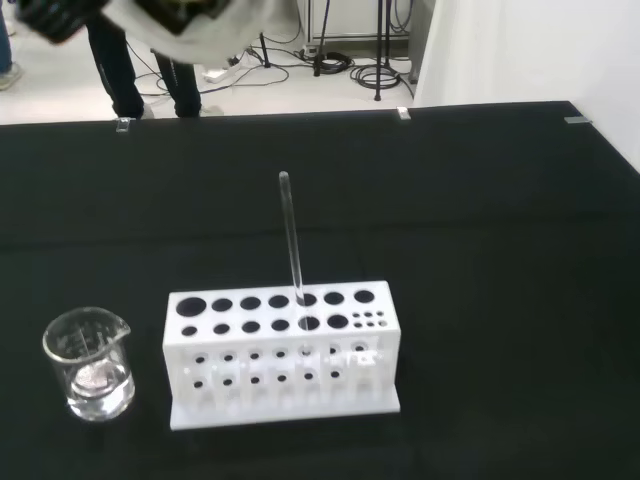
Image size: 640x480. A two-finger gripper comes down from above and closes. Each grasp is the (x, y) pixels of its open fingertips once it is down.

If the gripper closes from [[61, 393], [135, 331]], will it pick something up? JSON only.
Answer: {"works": true}

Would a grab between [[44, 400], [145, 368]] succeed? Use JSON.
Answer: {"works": false, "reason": "slips"}

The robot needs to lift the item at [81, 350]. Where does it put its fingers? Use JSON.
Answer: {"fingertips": [[42, 369], [139, 333]]}

